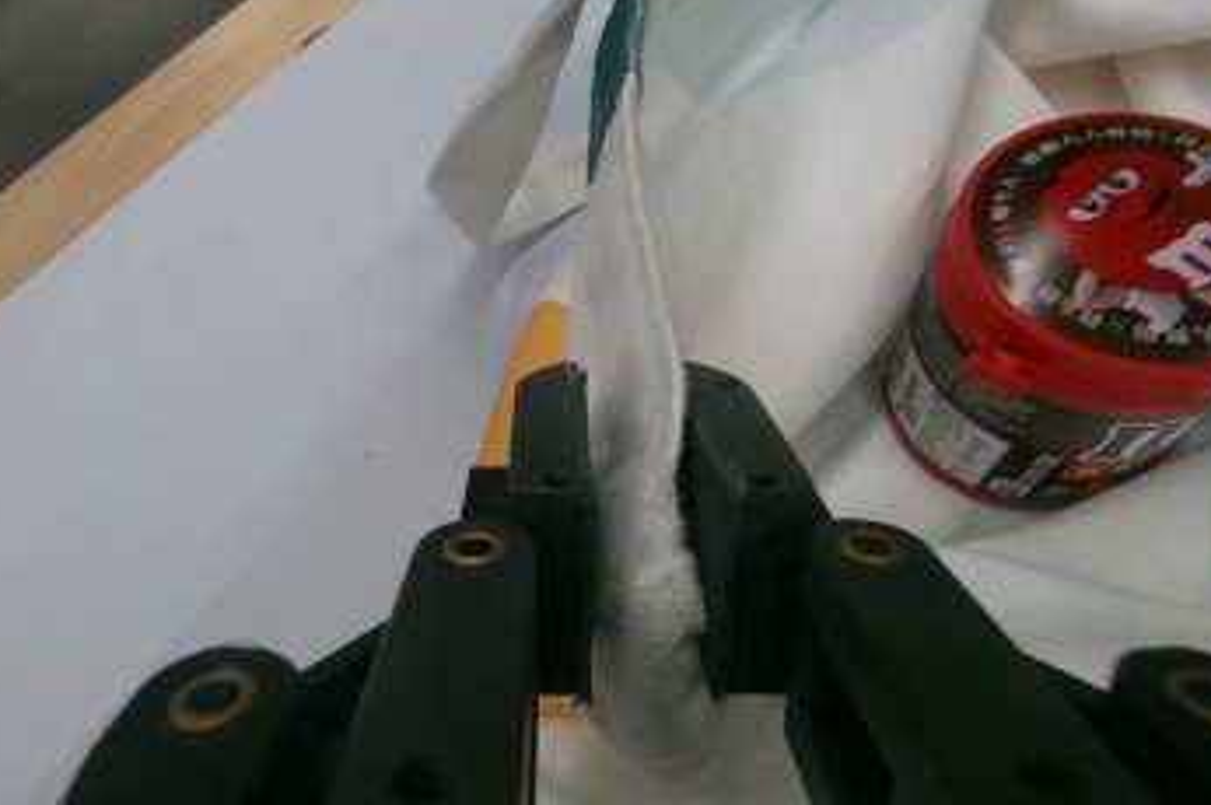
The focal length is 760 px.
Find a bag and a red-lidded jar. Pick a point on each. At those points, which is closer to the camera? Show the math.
Bag: at (810, 89), depth ≈ 17.4 cm
Red-lidded jar: at (1093, 327), depth ≈ 13.7 cm
Comparison: 13.7 < 17.4
Closer: red-lidded jar
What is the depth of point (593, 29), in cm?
31.2
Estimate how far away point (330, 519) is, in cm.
22.9
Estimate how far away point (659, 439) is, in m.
0.091
